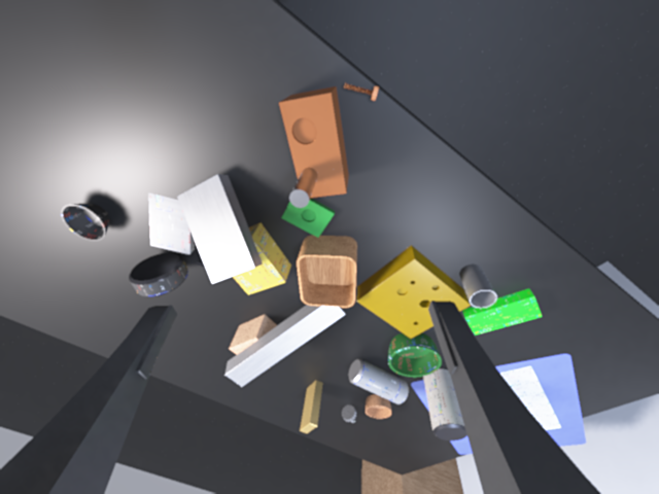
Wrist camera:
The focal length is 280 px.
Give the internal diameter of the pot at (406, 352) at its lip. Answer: 0.092 m
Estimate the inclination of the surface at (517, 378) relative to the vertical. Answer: 90°
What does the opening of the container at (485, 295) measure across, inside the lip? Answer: 0.035 m
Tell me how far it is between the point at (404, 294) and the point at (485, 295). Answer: 0.124 m
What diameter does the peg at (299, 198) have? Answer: 0.020 m
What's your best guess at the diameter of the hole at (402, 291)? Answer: 0.017 m
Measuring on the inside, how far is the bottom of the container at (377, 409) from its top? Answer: 0.023 m
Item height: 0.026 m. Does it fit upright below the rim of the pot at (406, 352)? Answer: Yep
